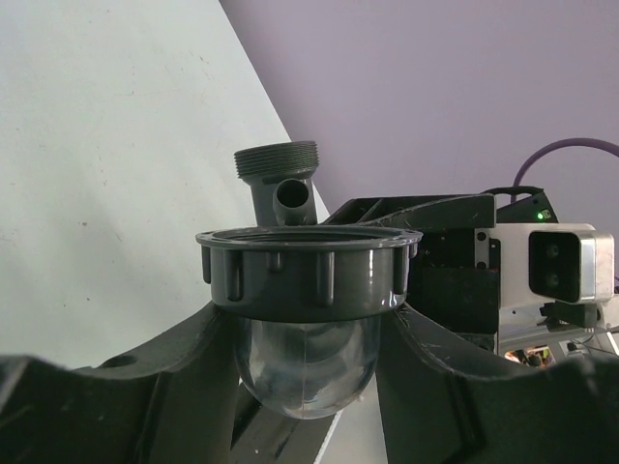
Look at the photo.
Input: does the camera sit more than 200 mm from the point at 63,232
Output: yes
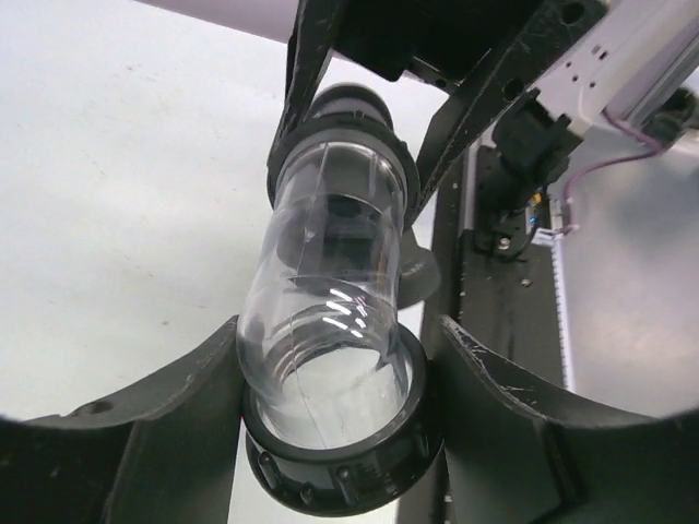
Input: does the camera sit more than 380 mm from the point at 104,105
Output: yes
